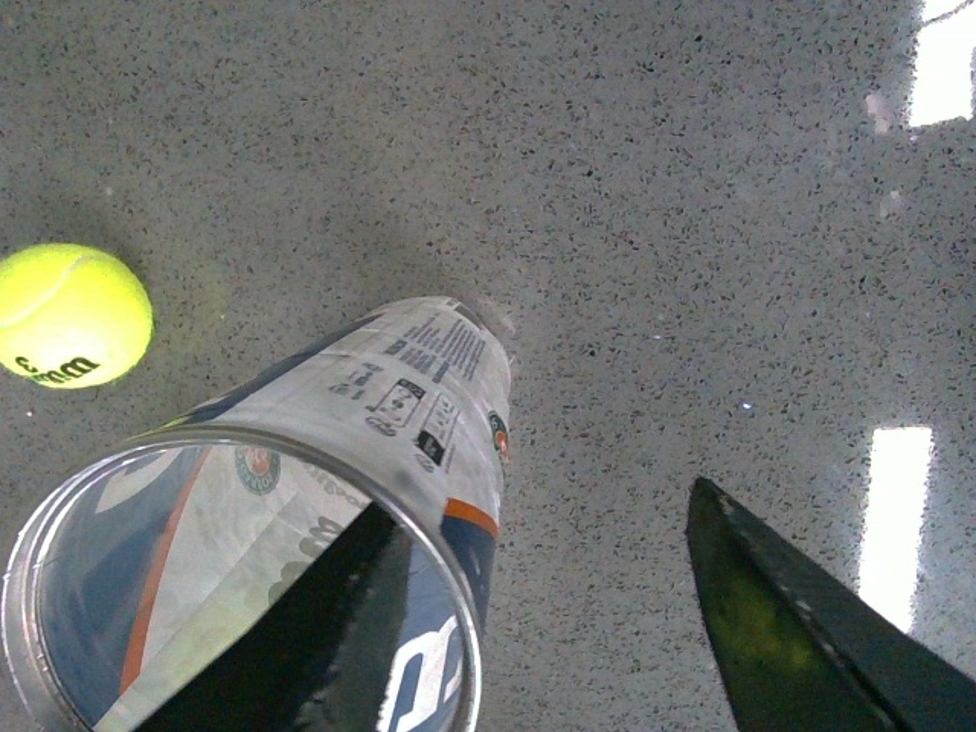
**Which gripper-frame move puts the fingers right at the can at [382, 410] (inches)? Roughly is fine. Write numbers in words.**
one inch to the left, zero inches up and one inch forward

